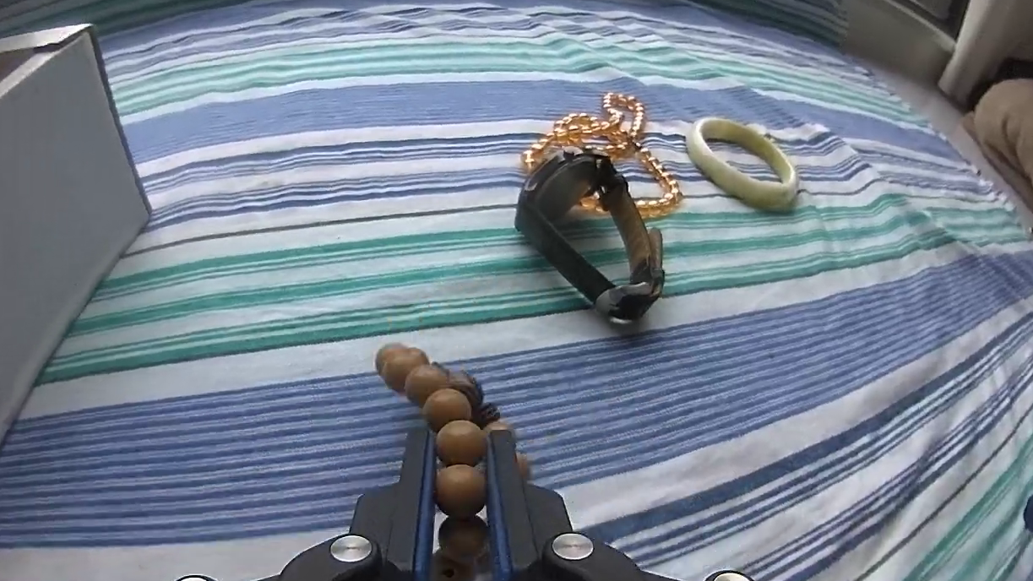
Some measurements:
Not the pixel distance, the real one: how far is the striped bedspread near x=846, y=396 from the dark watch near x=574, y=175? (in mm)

158 mm

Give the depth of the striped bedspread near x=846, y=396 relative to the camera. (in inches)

7.2 in

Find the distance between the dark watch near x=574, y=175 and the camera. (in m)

0.211 m

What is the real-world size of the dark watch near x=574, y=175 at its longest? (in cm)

6.9 cm

